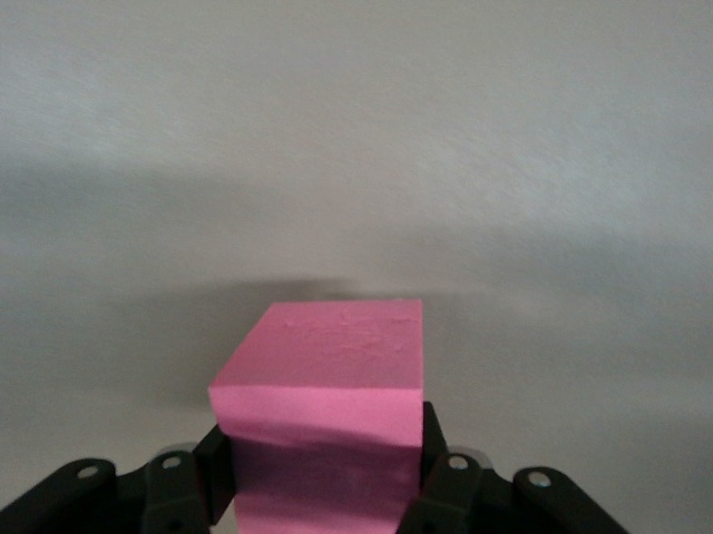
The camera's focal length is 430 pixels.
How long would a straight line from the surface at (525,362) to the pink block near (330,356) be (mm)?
155 mm
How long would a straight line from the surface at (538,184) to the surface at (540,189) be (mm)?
3 mm
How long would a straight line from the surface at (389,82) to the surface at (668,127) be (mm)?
146 mm
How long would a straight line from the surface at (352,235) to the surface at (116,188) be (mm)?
116 mm
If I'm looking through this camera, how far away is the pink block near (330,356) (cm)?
12.7 cm
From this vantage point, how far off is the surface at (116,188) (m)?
0.206 m
